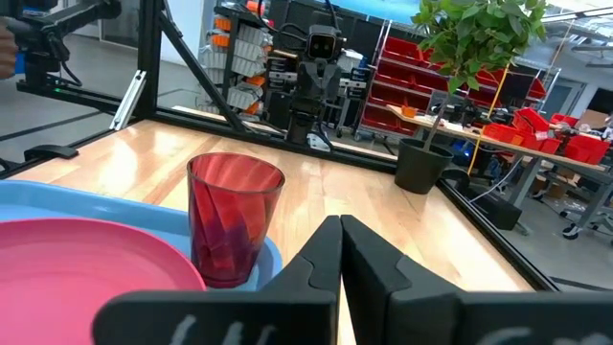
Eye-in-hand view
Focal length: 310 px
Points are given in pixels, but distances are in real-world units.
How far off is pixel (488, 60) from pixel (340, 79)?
0.26 m
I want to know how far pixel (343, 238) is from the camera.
0.09 m
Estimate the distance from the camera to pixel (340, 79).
0.53 m
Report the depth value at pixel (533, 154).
2.52 m
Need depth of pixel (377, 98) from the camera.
4.14 m
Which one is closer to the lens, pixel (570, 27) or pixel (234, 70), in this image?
Pixel (234, 70)
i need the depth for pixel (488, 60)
0.54 m
